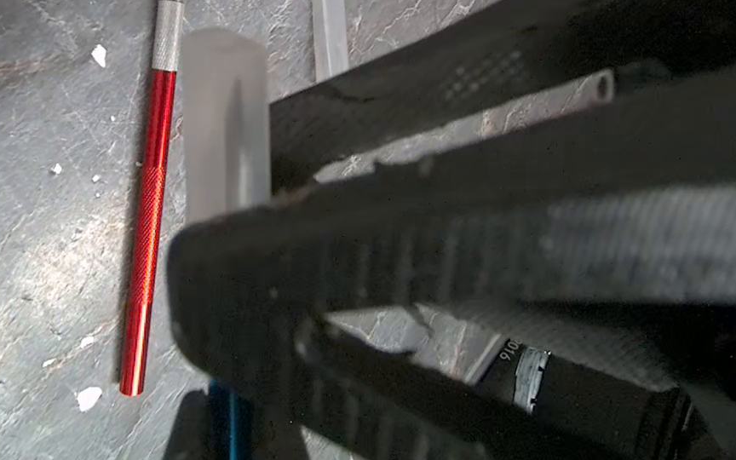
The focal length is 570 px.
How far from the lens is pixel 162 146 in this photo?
0.530 feet

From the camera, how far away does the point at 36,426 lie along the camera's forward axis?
160 mm

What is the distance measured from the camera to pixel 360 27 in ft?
0.728

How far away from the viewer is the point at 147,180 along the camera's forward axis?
0.534 ft

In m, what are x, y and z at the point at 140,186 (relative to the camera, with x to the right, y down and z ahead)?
(-0.069, -0.012, 0.165)

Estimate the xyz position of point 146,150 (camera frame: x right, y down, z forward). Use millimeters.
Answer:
(-66, -22, 161)

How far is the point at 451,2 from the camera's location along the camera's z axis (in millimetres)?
262

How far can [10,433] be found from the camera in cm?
15.4

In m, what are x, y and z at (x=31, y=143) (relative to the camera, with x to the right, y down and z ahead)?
(-0.089, -0.020, 0.137)

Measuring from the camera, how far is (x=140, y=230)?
16.6 cm

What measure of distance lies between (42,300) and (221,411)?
9.1cm

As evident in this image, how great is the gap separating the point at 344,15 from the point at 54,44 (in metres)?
0.113

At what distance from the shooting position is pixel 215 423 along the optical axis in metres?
0.089

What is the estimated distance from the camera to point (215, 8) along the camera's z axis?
17.0 cm
